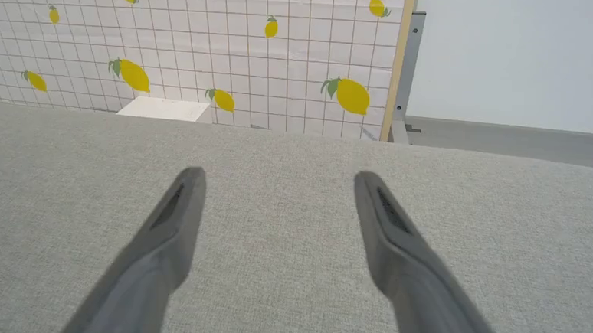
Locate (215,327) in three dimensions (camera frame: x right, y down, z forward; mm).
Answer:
(-50, 101, 240)

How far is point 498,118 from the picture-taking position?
3.515 feet

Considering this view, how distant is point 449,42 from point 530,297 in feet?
2.766

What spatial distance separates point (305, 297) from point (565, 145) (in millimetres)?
1105

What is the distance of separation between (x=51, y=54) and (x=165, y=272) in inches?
46.08

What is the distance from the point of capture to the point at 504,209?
0.354 metres

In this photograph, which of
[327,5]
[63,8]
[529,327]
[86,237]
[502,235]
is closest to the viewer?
[529,327]

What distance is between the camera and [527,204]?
0.365 meters

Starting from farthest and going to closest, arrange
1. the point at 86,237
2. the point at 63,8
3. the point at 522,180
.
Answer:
the point at 63,8 > the point at 522,180 > the point at 86,237

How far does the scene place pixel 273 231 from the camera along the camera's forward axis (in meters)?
0.309

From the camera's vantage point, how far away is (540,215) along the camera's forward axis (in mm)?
351

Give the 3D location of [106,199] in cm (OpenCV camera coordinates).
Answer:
(-17.0, 3.0, 33.0)

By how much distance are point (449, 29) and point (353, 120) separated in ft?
1.091

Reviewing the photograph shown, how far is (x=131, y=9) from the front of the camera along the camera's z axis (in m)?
0.879

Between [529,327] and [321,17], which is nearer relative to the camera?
[529,327]

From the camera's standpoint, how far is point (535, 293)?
278 mm

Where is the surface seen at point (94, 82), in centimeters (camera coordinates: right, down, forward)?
(-56.9, -23.8, 101.8)

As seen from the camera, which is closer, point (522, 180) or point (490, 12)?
point (522, 180)

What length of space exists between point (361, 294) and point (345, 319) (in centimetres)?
2.3

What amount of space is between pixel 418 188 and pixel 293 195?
121 millimetres

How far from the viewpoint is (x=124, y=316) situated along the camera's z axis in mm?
66

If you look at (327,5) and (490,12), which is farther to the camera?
(490,12)

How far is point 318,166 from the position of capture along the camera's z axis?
15.47 inches
